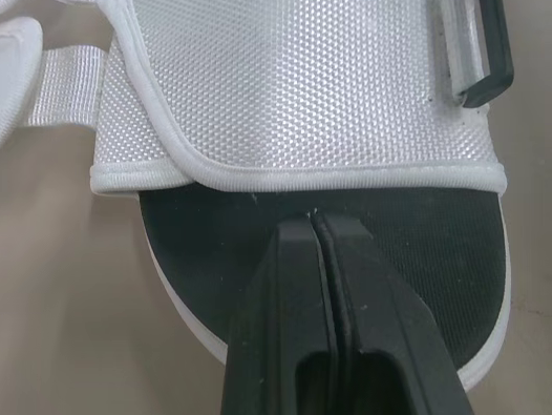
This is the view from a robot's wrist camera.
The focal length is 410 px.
What's the 3D distance point 3,119 to point 450,89, in centimetres? Round it. -> About 12 centimetres, straight-line.
Need depth of point 181,191 from the camera. Give it in centimetres. Round it. -> Its depth is about 11 centimetres.
Does the gap between the lens and point 450,89 exceed 7.9 centimetres? -> Yes.
So how far away from us is point 45,337 in this picture, in centimetres? Round it. -> The depth is 13 centimetres.
